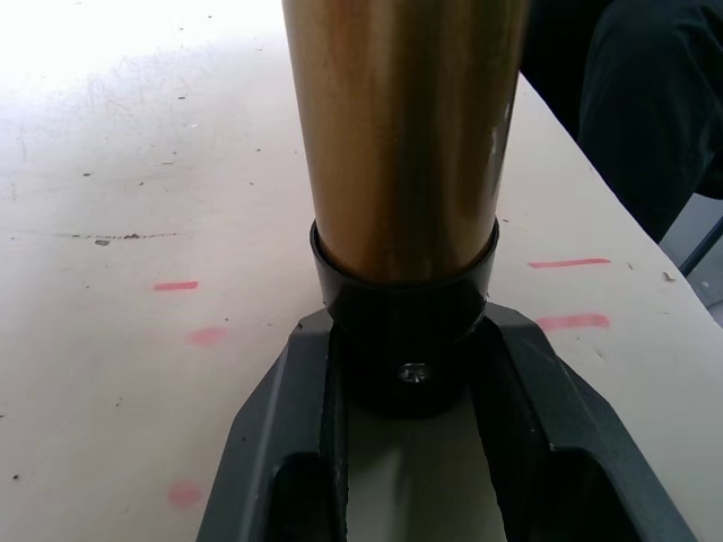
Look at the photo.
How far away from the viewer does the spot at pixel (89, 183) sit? 15.8 centimeters.
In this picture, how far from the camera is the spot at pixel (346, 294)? 6.8 centimeters.
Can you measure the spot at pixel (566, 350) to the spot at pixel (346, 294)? 6.4 centimeters.
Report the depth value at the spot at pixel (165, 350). 10.6 centimeters.
